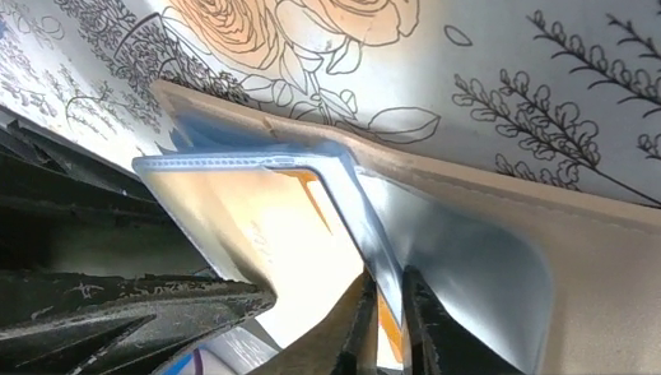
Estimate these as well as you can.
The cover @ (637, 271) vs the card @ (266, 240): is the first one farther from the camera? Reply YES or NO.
NO.
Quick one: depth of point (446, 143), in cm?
About 10.0cm.
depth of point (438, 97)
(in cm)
About 9.3cm.
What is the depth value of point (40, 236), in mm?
About 161mm.
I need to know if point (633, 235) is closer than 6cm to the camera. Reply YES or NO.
NO.
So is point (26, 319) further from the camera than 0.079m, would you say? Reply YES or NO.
YES.
